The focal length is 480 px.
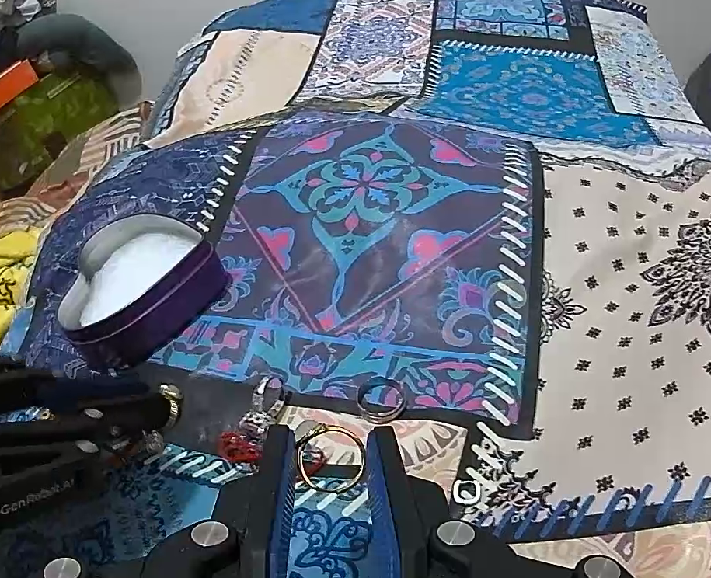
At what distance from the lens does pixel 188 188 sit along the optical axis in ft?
1.119

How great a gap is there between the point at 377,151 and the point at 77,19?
1625 millimetres

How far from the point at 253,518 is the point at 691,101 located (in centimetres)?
154.8

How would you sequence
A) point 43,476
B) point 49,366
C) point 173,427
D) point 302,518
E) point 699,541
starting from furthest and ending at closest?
point 49,366
point 173,427
point 302,518
point 43,476
point 699,541

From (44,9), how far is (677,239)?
6.475 feet

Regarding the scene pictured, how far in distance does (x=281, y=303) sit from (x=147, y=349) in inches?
3.15

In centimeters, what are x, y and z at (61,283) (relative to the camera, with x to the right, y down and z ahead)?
(-21.8, -0.8, 31.0)

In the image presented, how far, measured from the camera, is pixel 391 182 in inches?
11.22

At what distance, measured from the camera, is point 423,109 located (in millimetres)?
453

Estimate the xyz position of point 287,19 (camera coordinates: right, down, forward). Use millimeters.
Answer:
(-103, -439, 684)

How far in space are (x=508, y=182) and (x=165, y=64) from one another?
1.698 metres

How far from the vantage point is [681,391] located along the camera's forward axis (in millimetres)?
142

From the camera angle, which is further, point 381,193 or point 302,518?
point 381,193

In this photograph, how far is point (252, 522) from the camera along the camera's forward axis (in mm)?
80

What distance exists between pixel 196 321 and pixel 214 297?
1.8cm

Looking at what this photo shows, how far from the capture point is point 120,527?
16.7cm

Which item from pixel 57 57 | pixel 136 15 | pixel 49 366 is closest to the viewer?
pixel 49 366

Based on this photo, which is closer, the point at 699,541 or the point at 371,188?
the point at 699,541

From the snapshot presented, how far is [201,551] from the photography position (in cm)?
6.9

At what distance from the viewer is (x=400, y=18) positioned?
2.105 ft

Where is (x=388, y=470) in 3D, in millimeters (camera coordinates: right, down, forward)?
(7, 38, 96)

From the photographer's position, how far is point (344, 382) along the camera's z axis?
0.218m

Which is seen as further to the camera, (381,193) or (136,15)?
(136,15)
